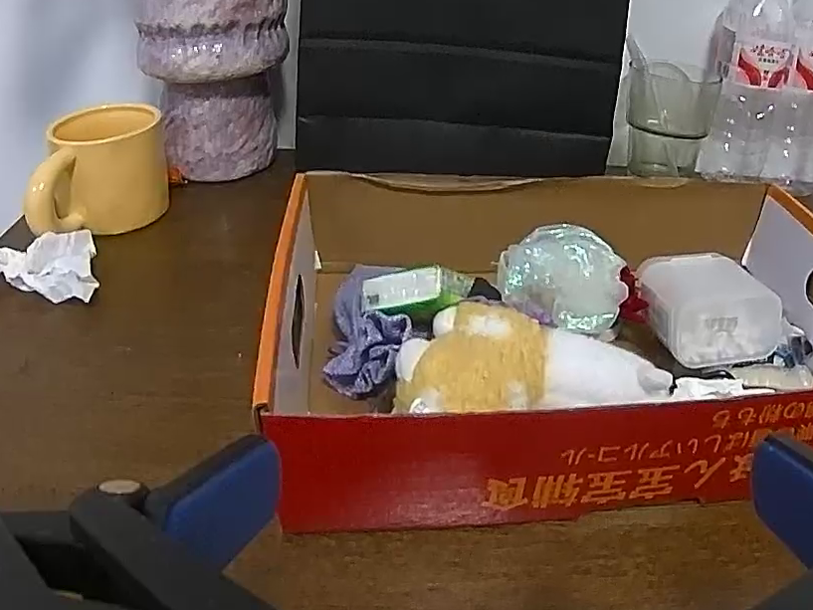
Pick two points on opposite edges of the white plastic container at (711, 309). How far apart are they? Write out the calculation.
Physical size ≈ 7.5 cm
Edges: (648, 320), (777, 295)
Apparent size = sqrt((777 - 648)^2 + (320 - 295)^2) = 131 px
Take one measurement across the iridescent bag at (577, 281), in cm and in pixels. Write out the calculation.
Physical size ≈ 6.9 cm
Edges: (504, 250), (625, 301)
Apparent size = sqrt((625 - 504)^2 + (301 - 250)^2) = 131 px
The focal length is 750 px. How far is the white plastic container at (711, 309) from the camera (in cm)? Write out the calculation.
Depth = focal length * physical size / apparent size = 750 * 7.5 / 131 = 42.9 cm
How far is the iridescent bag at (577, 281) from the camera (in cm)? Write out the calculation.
Depth = focal length * physical size / apparent size = 750 * 6.9 / 131 = 39.5 cm
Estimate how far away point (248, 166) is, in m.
0.612
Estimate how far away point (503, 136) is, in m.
0.591
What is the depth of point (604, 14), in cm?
54.7
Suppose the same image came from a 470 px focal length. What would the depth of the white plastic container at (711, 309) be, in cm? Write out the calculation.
Depth = focal length * physical size / apparent size = 470 * 7.5 / 131 = 26.9 cm
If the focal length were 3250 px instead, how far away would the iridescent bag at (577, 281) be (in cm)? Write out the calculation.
Depth = focal length * physical size / apparent size = 3250 * 6.9 / 131 = 171.2 cm
